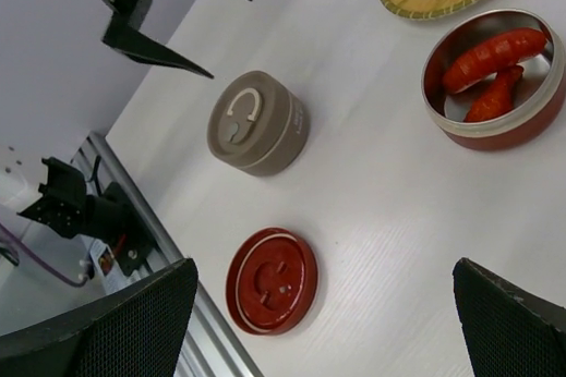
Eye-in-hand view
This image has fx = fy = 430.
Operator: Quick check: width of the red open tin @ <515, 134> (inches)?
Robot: 4.5 inches
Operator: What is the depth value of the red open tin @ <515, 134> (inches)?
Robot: 13.7 inches
